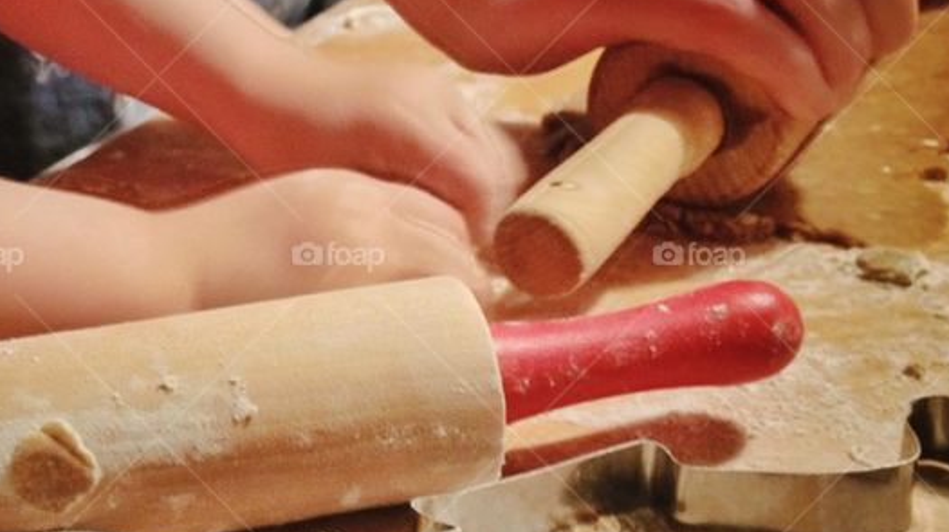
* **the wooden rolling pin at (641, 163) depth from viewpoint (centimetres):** 53
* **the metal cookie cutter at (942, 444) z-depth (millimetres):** 487
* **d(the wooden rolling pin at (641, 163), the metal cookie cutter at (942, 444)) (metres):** 0.09
